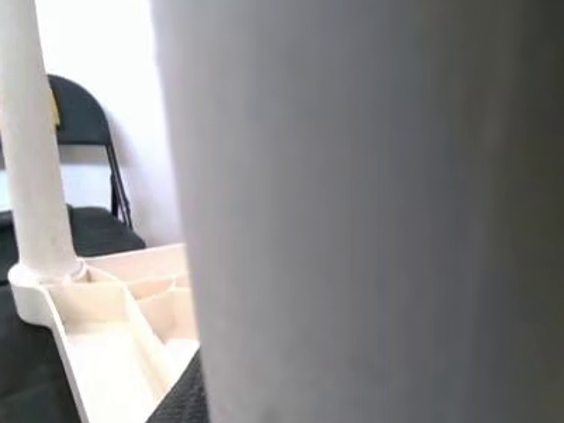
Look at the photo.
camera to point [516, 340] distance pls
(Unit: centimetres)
5 centimetres

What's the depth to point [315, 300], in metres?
0.05 metres

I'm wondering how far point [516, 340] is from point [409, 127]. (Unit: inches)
1 inch

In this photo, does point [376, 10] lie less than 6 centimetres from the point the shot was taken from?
yep

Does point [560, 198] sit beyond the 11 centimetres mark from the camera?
nope

